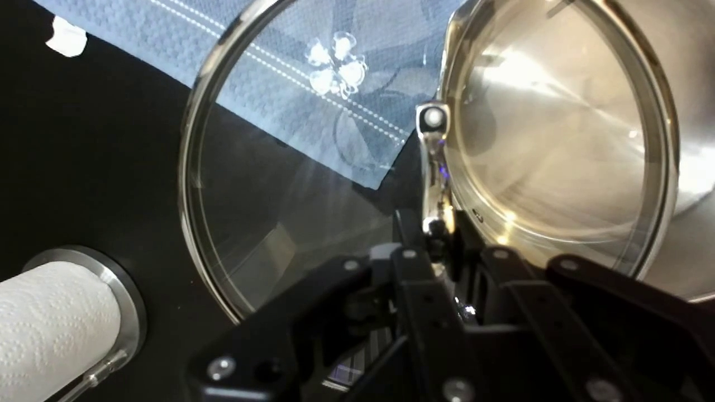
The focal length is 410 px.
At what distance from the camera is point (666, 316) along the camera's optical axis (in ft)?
0.32

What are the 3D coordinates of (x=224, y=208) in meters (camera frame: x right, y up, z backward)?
(-0.141, -0.007, -0.427)

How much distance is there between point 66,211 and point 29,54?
171mm

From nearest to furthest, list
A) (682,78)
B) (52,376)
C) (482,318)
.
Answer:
(482,318)
(682,78)
(52,376)

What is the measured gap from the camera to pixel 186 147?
18.4 cm

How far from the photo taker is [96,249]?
47.9cm

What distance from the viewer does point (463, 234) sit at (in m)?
0.15

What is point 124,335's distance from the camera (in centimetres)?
48.6

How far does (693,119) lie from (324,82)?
0.30 meters

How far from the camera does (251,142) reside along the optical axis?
40.2 cm

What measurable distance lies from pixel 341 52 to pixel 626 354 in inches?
12.65

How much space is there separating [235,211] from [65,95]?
0.22 meters

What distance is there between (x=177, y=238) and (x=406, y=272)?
399 millimetres

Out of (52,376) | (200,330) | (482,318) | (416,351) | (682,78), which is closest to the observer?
(416,351)

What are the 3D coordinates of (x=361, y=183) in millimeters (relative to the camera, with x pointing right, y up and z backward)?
(1, 17, -390)

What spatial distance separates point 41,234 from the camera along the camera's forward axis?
487 mm

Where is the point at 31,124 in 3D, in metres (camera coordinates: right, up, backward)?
(-0.362, 0.085, -0.451)

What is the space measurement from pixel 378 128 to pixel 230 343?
1.000 feet

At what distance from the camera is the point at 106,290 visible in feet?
1.53

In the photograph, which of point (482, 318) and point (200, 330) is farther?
point (200, 330)

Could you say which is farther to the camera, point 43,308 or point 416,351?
point 43,308

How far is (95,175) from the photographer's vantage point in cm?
45.2
